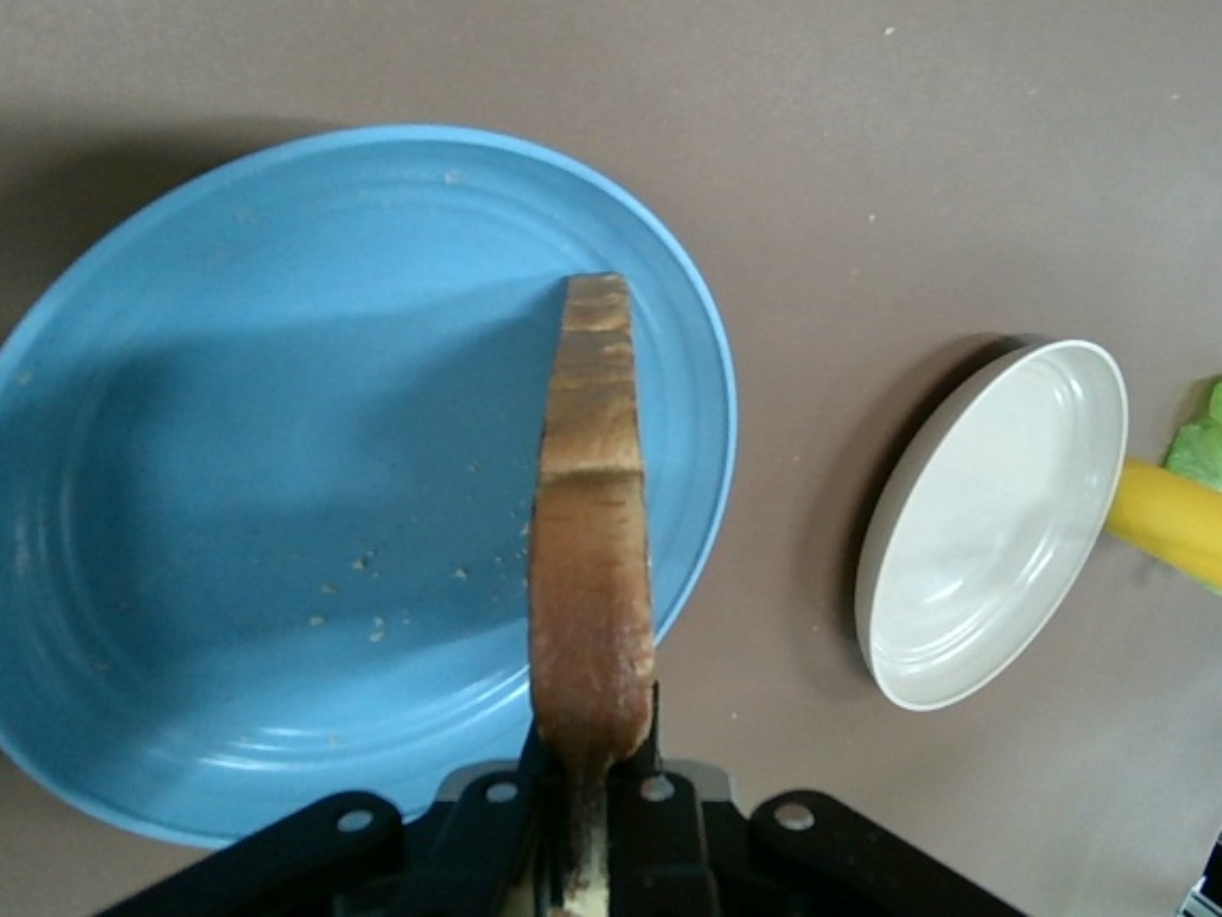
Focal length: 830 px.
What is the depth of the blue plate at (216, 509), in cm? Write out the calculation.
Physical span ≈ 19.7 cm
Opposite edges: (0, 747), (652, 218)
Span in pixels = √((652 − 0)² + (747 − 218)²) = 840 px
Distance = focal length × physical span ÷ span in pixels = 830 × 19.7 ÷ 840 = 19.5 cm
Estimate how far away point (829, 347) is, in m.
0.33
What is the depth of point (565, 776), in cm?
12.5
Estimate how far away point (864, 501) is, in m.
0.38
